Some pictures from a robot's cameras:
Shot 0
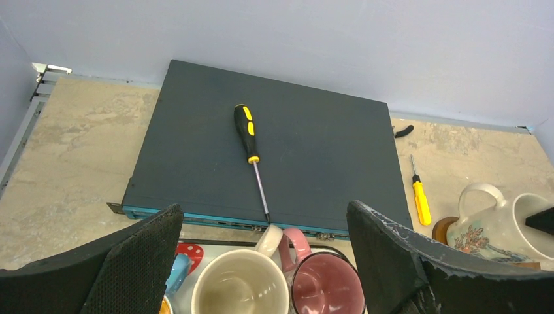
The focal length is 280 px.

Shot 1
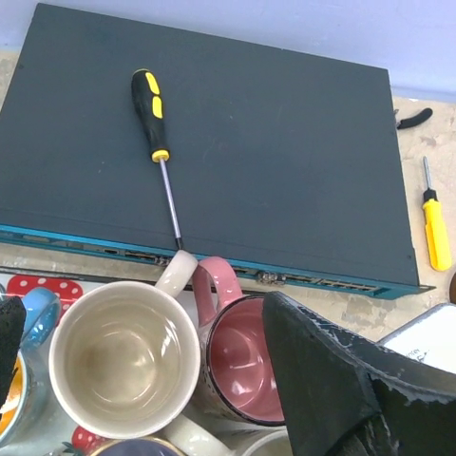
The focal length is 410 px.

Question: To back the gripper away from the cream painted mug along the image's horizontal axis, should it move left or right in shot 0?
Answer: left

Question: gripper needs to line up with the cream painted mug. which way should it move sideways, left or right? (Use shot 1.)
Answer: left

